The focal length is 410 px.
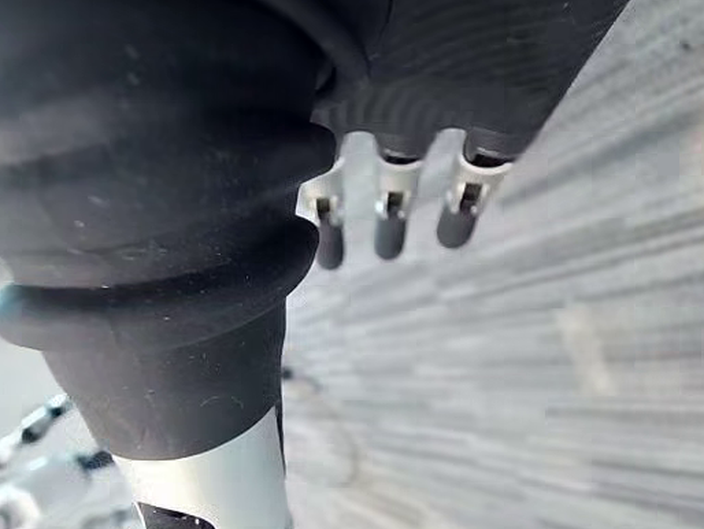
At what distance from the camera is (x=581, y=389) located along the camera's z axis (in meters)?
0.730

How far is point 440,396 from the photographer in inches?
42.30

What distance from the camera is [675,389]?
0.598m

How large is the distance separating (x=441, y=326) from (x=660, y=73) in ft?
2.018

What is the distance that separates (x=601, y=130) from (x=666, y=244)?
0.176 meters

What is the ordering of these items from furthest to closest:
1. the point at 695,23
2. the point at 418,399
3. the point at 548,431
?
the point at 418,399 → the point at 548,431 → the point at 695,23

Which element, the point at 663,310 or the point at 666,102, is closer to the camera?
the point at 666,102

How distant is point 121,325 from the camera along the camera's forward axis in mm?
49

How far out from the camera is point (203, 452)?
6.6 cm

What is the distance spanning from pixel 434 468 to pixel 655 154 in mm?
1092

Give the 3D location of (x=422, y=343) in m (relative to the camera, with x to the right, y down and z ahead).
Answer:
(0.183, 0.202, 1.036)

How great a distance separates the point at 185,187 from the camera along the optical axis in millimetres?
44

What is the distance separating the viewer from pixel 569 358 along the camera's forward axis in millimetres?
724

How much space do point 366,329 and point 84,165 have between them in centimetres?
119.5

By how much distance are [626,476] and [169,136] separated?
0.962 m

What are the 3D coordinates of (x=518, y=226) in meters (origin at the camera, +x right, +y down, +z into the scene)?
(0.286, -0.065, 0.703)

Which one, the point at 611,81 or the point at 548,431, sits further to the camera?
the point at 548,431

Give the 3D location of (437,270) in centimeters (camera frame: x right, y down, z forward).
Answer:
(18.8, 1.3, 88.7)

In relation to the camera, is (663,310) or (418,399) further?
(418,399)

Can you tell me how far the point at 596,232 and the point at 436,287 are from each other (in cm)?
36.6

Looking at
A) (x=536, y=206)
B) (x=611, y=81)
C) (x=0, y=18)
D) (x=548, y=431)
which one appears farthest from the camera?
(x=548, y=431)

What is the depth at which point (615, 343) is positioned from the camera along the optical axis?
0.645 meters

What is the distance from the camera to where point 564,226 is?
0.640 m
